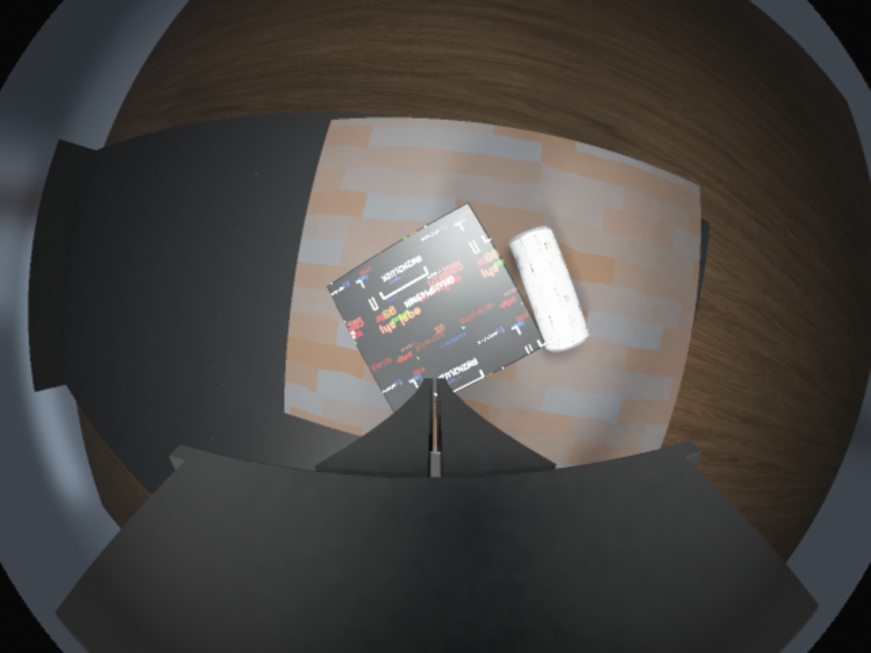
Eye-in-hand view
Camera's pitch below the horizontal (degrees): 81
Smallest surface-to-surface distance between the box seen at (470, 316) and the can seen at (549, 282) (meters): 0.03
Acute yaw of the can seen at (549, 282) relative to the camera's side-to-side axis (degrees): 69
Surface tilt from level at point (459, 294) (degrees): 0
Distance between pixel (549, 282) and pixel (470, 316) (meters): 0.20
